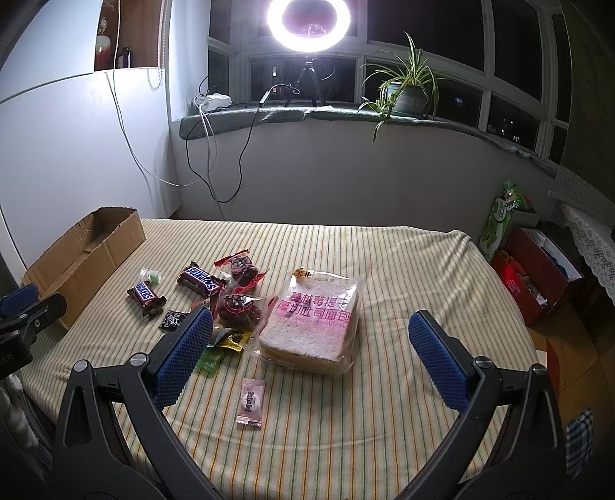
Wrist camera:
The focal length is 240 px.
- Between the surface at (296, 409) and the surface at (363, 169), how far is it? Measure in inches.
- 25.9in
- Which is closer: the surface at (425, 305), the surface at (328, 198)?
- the surface at (425, 305)
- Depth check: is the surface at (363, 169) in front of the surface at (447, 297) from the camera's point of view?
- nope
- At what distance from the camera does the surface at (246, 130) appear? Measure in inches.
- 25.1in
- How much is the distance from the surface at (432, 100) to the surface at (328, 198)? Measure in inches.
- 18.3in
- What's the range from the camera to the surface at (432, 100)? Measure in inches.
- 21.4in
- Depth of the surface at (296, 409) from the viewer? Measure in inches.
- 6.8in
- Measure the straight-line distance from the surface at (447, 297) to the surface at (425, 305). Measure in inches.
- 1.7in
